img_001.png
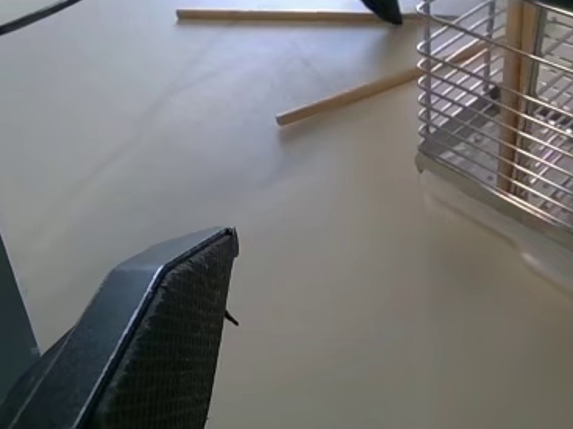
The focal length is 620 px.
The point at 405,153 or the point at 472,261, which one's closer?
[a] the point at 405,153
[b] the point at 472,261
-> b
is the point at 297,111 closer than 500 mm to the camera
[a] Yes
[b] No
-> a
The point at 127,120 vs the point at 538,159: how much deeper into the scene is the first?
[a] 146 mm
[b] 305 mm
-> a
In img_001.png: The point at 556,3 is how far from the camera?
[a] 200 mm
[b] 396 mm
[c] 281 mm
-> a
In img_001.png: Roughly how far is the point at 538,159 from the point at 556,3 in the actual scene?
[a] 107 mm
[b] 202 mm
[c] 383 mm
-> a
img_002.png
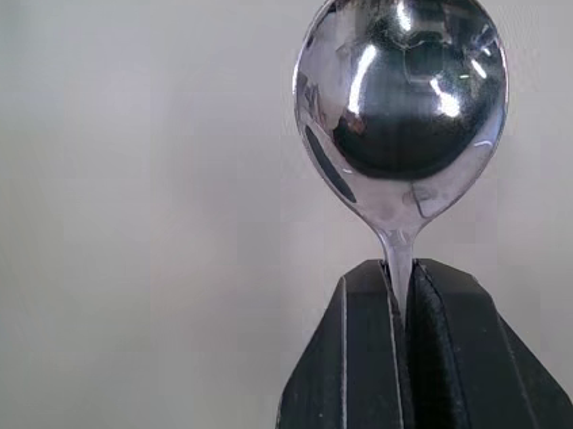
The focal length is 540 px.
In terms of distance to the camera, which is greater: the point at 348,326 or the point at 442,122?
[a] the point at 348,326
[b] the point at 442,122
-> b
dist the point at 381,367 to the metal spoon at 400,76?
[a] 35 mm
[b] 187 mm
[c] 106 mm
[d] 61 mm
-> d
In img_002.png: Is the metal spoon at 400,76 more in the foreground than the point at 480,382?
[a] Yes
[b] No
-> b
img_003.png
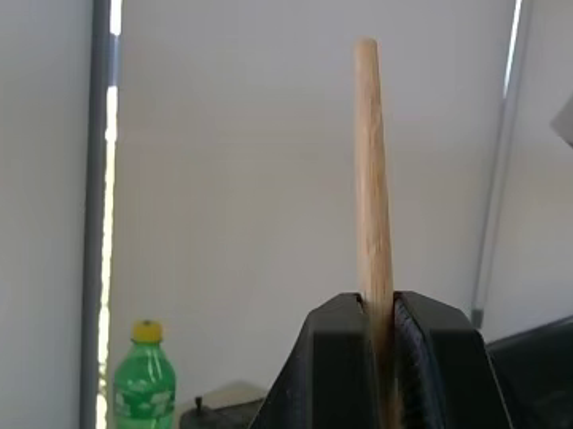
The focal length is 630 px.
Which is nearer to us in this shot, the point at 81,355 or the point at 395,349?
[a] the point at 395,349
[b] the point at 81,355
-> a
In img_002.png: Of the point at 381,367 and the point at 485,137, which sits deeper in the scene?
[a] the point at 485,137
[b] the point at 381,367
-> a
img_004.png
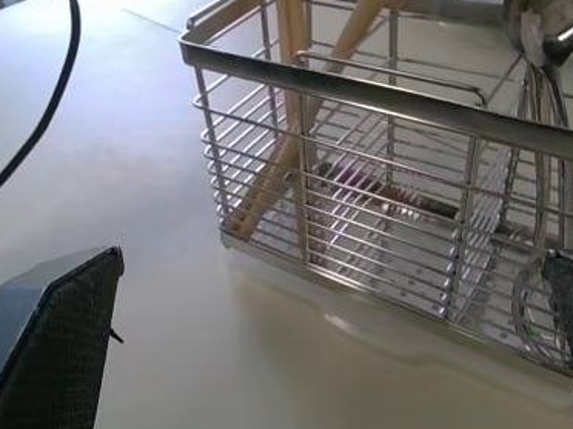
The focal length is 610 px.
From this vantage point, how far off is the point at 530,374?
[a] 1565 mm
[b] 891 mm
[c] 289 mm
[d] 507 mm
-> c
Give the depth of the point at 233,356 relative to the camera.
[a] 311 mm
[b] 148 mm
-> a
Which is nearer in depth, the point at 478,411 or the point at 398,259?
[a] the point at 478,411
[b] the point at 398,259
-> a
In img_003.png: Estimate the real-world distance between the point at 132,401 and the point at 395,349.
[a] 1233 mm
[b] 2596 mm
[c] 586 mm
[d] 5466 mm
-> c
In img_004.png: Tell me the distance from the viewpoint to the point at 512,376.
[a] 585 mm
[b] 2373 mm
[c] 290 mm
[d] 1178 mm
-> c
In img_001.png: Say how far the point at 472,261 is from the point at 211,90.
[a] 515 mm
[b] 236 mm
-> b
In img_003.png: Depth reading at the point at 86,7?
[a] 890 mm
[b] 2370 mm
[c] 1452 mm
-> a
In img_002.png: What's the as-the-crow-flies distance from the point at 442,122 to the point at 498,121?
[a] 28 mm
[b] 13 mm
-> b
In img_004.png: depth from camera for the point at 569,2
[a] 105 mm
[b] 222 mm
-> b
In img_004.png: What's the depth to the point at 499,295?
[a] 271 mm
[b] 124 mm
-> a
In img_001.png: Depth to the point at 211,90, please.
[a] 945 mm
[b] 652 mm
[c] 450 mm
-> c
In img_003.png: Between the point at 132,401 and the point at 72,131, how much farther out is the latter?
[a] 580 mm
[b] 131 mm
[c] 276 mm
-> c
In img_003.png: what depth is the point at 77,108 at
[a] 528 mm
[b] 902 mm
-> b
